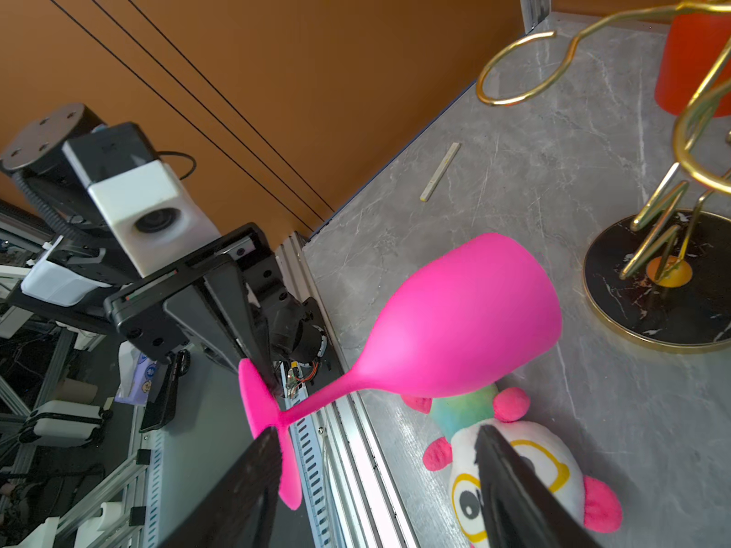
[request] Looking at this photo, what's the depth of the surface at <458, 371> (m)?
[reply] 0.162 m
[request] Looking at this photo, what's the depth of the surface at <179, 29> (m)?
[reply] 0.480 m
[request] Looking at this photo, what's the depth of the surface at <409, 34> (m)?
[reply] 0.600 m
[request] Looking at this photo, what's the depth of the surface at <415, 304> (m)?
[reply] 0.167 m
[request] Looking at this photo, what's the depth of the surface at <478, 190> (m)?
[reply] 0.522 m
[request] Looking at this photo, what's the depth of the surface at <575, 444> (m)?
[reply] 0.315 m
